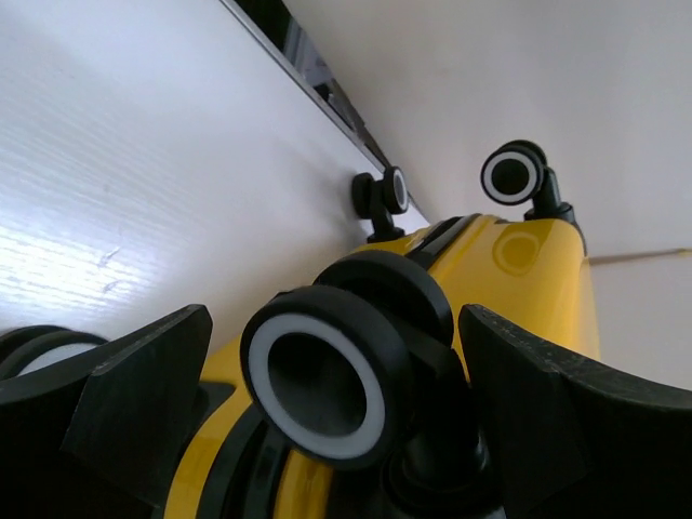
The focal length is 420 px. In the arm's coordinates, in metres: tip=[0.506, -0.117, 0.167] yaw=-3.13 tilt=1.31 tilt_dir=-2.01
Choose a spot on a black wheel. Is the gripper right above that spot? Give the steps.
Black wheel: pixel (324, 384)
Spot straight below the gripper: (332, 311)
Error right in the picture ≈ -0.022 m
Error up in the picture ≈ -0.022 m
Picture right, in the arm's axes = (cos(yaw), sin(yaw)) = (cos(-3.13), sin(-3.13)) = (-1.000, -0.012)
Picture up, in the arm's axes = (-sin(yaw), cos(yaw)) = (0.012, -1.000)
Move = error right · picture right + error up · picture up = -0.022 · (-1.000, -0.012) + (-0.022) · (0.012, -1.000) = (0.022, 0.022) m
Target = tip + move = (0.506, -0.117) + (0.022, 0.022) = (0.528, -0.095) m
Length of the move = √(0.022² + 0.022²) = 0.031 m
Lined up (within 0.02 m)? 0.031 ≥ 0.02, so no
